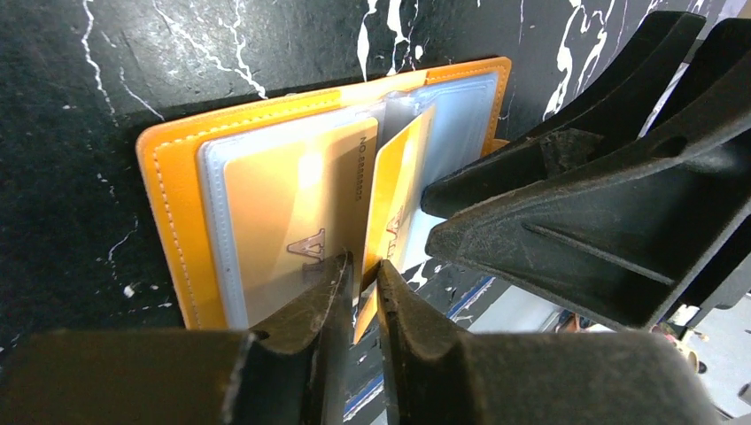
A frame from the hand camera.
[request] How far off is the card at [301, 183] from the hand's fingertips? (in centimeters) Format: JSON
[reply] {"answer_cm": 4.7}
